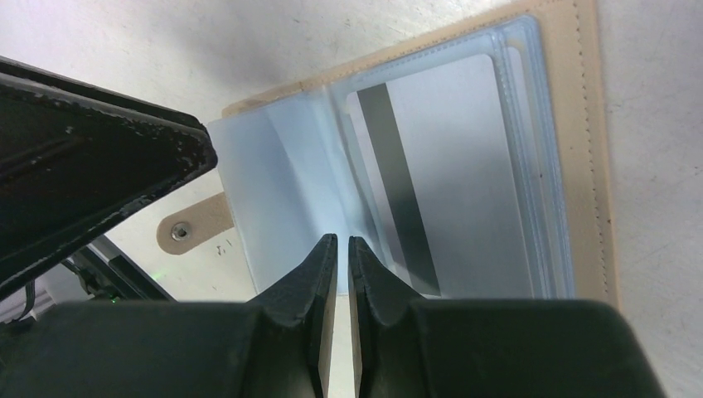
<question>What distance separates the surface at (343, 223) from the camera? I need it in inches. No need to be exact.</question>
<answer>6 in</answer>
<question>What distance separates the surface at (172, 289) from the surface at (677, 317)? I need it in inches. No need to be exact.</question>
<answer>13 in</answer>
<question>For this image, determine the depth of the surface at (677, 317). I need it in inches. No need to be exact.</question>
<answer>4 in</answer>
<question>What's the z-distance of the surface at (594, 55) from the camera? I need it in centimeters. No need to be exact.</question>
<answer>10 cm</answer>
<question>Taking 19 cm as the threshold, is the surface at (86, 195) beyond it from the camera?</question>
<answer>nope</answer>
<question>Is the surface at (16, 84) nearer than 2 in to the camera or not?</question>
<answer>nope</answer>
